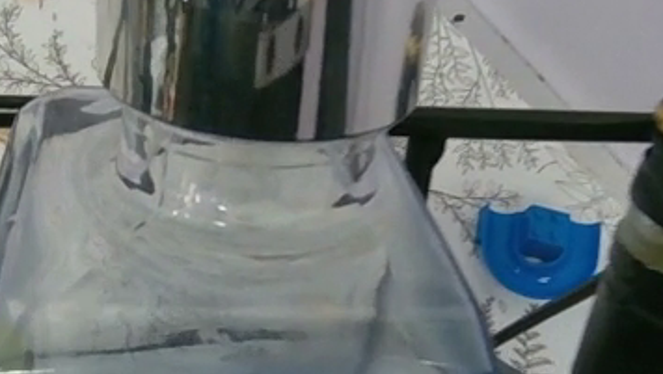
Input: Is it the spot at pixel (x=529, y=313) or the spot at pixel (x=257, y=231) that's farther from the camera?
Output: the spot at pixel (x=529, y=313)
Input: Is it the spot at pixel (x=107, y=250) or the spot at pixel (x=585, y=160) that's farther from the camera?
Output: the spot at pixel (x=585, y=160)
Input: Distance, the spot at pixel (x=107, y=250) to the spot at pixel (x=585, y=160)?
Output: 0.338 m
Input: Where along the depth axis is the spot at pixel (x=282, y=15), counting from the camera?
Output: 0.070 m
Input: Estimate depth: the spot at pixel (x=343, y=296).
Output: 0.081 m
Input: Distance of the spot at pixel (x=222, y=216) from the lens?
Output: 0.081 m
